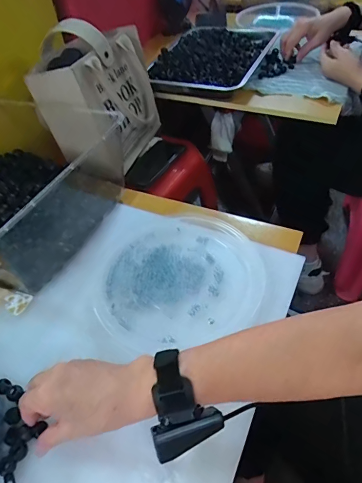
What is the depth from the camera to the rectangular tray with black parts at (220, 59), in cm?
90.3
